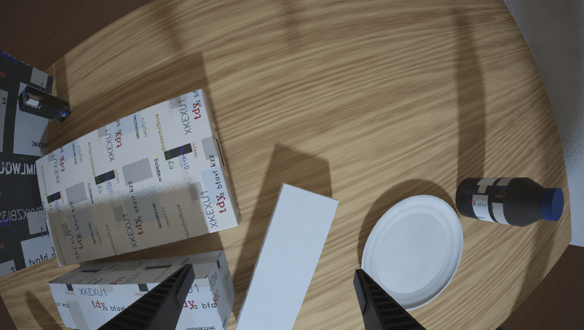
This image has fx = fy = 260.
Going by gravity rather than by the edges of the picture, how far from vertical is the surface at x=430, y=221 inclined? around 90°
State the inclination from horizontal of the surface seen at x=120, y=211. around 0°
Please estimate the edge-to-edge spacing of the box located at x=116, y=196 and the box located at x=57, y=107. around 4 cm
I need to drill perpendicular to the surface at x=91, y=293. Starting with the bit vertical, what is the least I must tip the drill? around 0°
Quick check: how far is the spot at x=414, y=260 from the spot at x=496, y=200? around 12 cm
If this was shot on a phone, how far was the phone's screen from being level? around 6°
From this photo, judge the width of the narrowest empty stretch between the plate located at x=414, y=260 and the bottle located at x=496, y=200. around 1 cm
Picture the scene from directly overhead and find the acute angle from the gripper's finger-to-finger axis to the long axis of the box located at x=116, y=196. around 17°
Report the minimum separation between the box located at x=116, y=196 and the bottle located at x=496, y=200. around 25 cm
